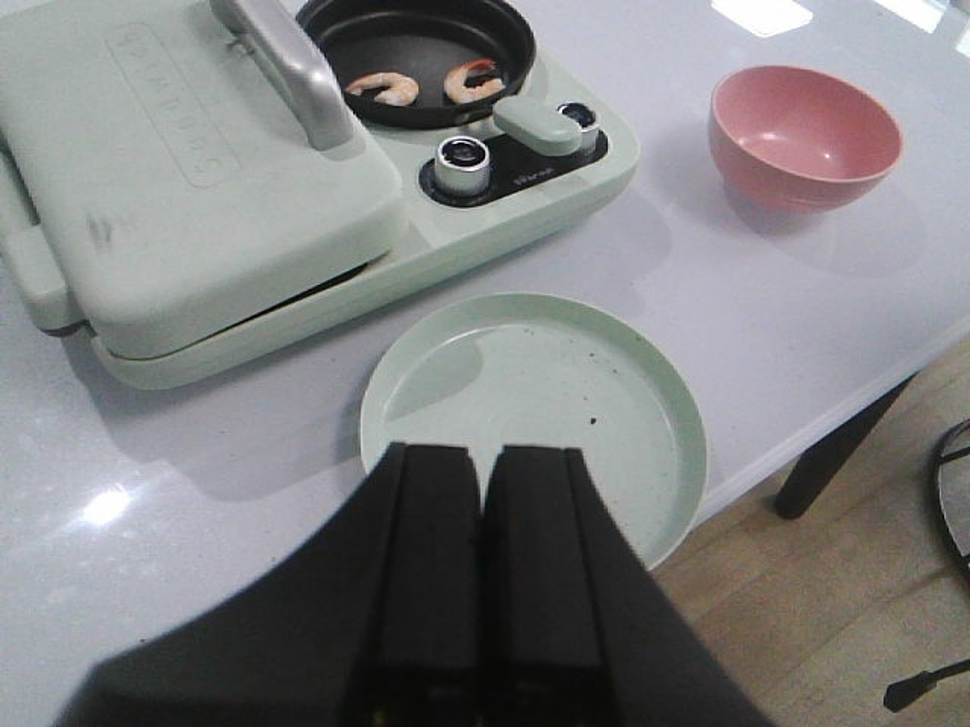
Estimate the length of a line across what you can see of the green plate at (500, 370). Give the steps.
Physical span ≈ 18.4 cm
Opposite edges: (385, 356), (706, 466)
Span in pixels = √((706 − 385)² + (466 − 356)²) = 339 px
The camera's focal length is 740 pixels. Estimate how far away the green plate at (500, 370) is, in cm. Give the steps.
Distance = focal length × physical span ÷ span in pixels = 740 × 18.4 ÷ 339 = 40.2 cm
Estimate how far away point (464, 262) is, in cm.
44.6
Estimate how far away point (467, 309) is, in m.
0.444
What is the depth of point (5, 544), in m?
0.356
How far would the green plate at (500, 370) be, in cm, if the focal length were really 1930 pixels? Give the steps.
Distance = focal length × physical span ÷ span in pixels = 1930 × 18.4 ÷ 339 = 104.8 cm
